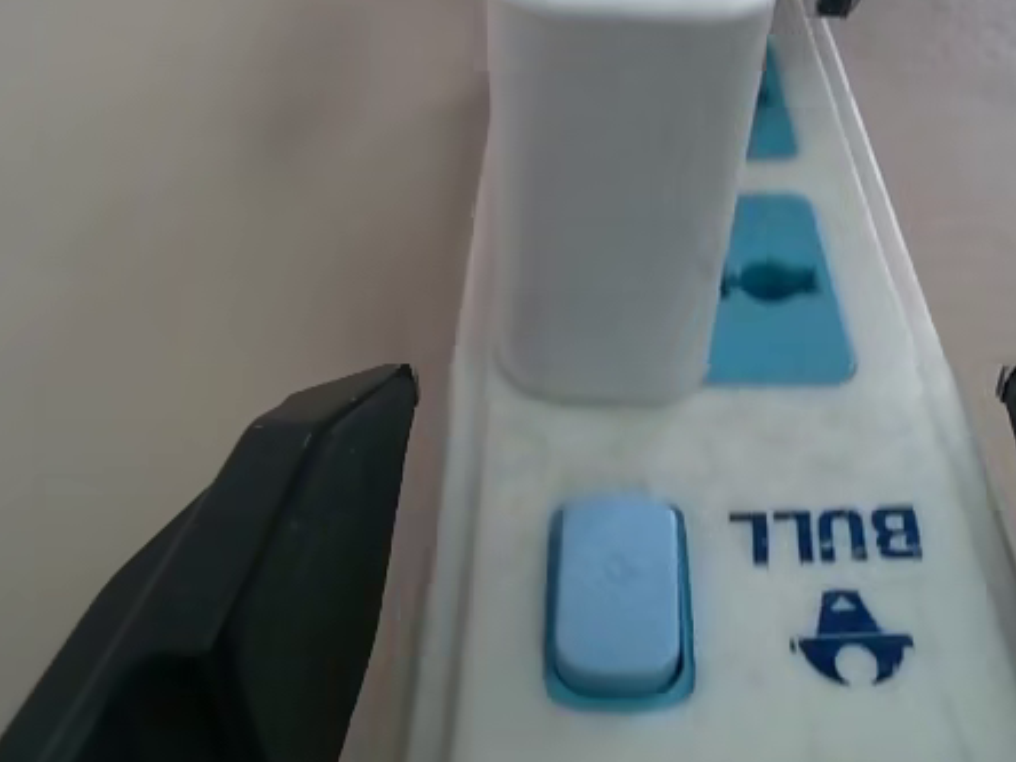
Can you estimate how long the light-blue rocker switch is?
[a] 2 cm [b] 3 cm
a
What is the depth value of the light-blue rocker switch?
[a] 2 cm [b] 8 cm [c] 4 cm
b
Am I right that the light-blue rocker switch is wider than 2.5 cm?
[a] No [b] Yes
a
